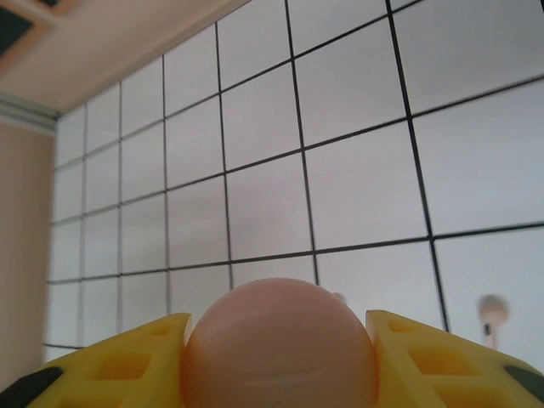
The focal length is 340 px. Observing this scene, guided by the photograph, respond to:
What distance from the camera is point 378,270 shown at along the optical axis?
274 mm

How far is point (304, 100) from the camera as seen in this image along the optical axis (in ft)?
1.095

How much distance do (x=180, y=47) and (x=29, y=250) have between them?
1.498 ft

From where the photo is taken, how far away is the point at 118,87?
1.727 feet

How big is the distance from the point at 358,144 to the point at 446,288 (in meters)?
0.137

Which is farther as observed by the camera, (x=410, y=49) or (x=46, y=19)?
(x=46, y=19)

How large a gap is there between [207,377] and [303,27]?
1.160ft

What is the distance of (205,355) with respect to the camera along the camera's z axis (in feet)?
0.257

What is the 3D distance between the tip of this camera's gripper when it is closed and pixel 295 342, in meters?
0.018

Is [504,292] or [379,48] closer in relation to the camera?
[504,292]

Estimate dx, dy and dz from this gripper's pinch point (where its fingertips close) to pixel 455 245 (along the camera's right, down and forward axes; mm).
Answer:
(133, -7, 153)

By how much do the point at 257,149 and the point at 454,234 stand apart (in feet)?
0.669

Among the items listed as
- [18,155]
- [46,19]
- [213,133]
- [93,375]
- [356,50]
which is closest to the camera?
[93,375]

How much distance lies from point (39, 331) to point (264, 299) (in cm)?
65.5

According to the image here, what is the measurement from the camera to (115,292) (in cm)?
46.5

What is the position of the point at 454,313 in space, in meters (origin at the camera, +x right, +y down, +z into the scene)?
(0.132, 0.077, 0.241)

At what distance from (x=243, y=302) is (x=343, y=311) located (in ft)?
0.081

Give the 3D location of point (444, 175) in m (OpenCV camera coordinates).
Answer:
(0.133, -0.025, 0.256)

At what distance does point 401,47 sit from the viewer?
286 millimetres

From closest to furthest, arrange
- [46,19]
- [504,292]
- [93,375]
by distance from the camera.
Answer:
[93,375]
[504,292]
[46,19]

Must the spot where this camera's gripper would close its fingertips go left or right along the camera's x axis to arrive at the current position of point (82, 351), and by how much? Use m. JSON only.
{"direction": "left", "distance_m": 0.042}

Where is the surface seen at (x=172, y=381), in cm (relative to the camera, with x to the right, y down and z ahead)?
(-2.1, 3.7, 7.2)

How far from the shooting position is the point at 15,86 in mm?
581

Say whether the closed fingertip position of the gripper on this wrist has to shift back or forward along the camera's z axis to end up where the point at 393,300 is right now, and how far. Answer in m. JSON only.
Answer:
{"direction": "forward", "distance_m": 0.172}

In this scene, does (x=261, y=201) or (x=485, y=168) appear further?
(x=261, y=201)

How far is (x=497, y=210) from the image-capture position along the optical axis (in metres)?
0.235

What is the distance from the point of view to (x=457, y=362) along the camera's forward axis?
0.069 meters
